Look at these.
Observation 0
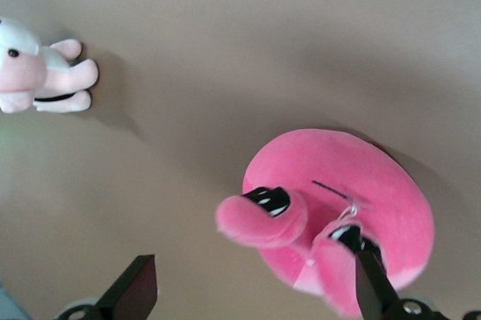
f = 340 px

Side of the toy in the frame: right.
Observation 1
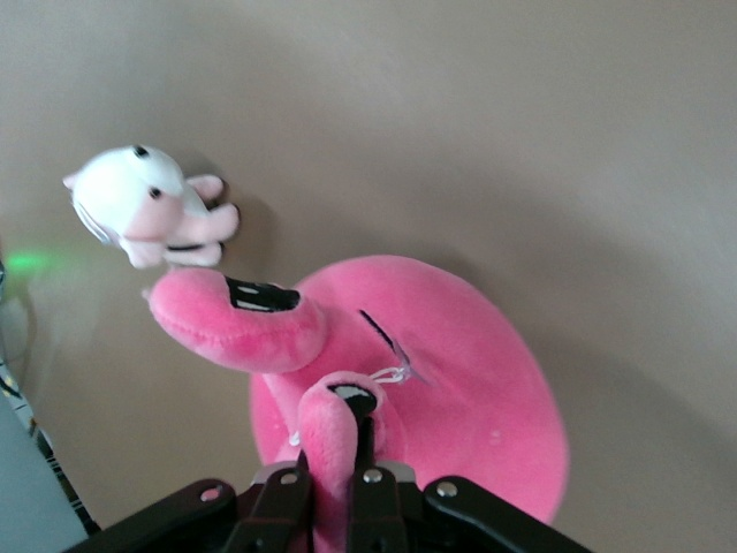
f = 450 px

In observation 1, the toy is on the left.
